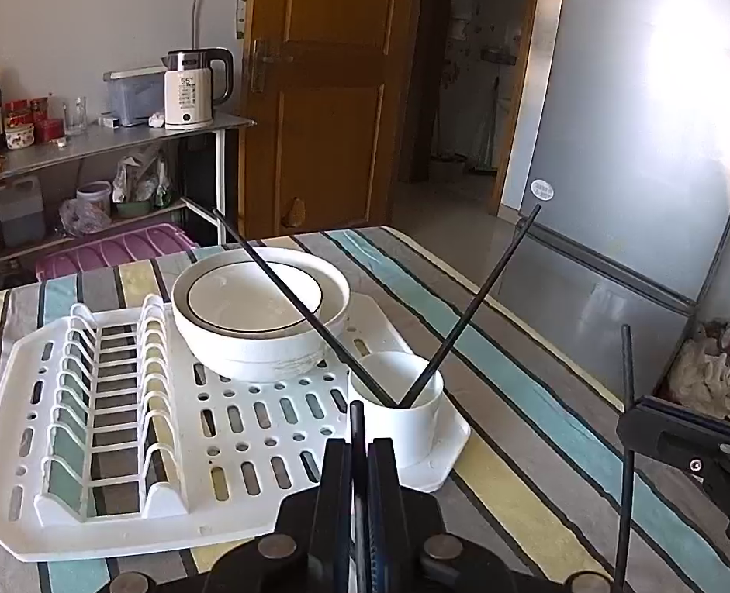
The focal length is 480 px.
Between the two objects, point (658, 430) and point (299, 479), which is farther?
point (299, 479)

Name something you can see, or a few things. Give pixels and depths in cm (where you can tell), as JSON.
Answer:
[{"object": "white dish rack", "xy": [136, 523], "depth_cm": 26.2}, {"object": "silver fridge", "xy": [640, 136], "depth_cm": 83.4}, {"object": "thin black chopstick", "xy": [357, 418]}, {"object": "white cup", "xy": [407, 430], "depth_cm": 31.8}]

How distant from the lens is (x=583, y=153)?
945 mm

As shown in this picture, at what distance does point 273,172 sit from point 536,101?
187.2 cm

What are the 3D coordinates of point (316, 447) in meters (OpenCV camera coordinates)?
(-0.038, 0.116, 0.352)

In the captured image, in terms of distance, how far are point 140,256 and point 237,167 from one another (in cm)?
44.7

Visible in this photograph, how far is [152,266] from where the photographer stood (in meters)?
0.574

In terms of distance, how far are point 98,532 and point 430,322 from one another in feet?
1.303

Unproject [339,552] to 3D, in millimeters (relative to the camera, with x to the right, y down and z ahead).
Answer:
(-5, 45, 76)

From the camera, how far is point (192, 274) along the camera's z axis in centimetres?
41.8

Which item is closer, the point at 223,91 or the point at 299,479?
the point at 299,479

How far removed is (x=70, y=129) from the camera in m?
1.271

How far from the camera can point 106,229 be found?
57.49 inches

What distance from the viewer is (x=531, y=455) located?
0.374 meters

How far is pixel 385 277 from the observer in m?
0.618

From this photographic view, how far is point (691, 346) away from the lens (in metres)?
1.037

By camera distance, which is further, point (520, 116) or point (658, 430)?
point (520, 116)

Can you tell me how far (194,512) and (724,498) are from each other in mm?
298
